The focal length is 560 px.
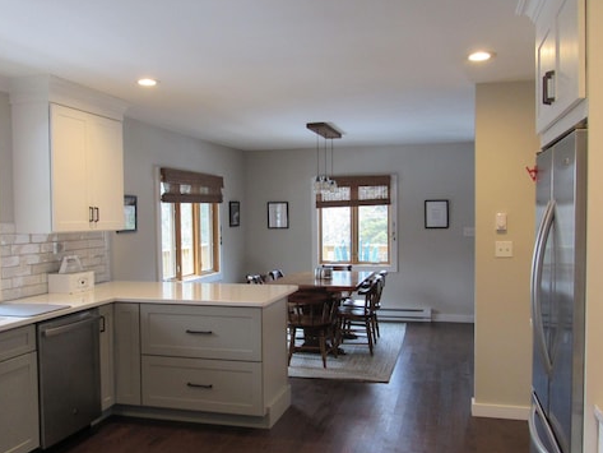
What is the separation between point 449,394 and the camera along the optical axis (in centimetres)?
441

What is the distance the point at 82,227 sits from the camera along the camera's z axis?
4013 millimetres

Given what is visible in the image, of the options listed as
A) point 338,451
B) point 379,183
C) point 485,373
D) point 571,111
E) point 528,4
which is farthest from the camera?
point 379,183

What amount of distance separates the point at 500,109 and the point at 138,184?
3.31 metres

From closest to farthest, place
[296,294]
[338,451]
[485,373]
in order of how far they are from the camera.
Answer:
[338,451] → [485,373] → [296,294]

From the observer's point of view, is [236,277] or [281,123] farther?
[236,277]

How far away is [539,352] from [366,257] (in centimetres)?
586

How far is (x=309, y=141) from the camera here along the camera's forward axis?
712cm

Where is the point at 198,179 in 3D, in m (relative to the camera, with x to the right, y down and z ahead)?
(-1.20, -0.55, 6.50)

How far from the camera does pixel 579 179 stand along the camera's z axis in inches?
66.2

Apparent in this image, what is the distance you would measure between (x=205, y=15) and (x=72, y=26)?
2.23ft

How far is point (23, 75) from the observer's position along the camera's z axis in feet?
12.0

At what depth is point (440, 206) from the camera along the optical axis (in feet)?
24.6

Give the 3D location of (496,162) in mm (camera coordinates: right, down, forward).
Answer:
(1347, -439, 3887)

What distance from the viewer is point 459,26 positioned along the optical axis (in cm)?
282

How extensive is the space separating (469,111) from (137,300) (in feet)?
11.2

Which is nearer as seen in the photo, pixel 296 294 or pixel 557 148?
pixel 557 148

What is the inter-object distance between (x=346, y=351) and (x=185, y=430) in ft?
8.01

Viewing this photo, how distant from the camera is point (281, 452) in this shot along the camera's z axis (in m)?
3.33

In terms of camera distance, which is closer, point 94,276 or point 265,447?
point 265,447

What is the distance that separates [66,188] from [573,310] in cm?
329

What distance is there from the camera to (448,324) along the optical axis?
23.8 feet

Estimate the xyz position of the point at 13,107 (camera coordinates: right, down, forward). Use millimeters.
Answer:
(-1951, -801, 3769)
